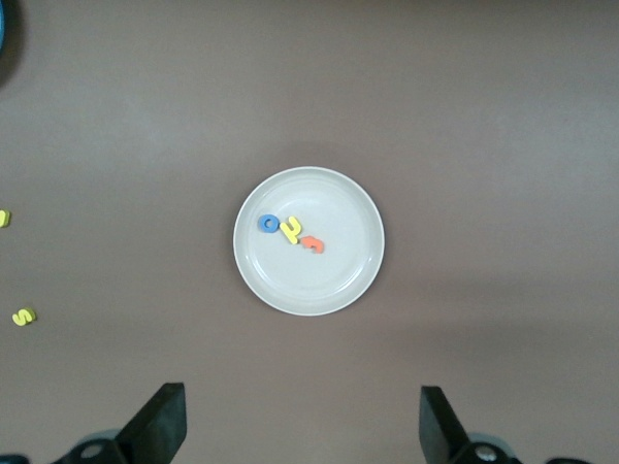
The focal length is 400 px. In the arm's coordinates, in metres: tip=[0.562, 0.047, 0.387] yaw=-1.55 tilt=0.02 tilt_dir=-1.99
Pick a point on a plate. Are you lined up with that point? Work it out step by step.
Plate: at (301, 280)
Spot straight below the gripper: (316, 257)
Offset right in the picture ≈ -0.022 m
Offset up in the picture ≈ -0.033 m
Picture right, in the arm's axes = (cos(yaw), sin(yaw)) = (cos(-1.55), sin(-1.55)) = (0.021, -1.000)
Picture up, in the arm's axes = (-sin(yaw), cos(yaw)) = (1.000, 0.021)
Move = offset right × picture right + offset up × picture up = -0.022 × (0.021, -1.000) + (-0.033) × (1.000, 0.021) = (-0.033, 0.021) m
Goal = tip + move = (0.562, 0.047) + (-0.033, 0.021) = (0.529, 0.068) m
Length of the move = √((-0.033)² + 0.021²) = 0.039 m
Lined up (within 0.02 m)? 0.039 ≥ 0.02, so no
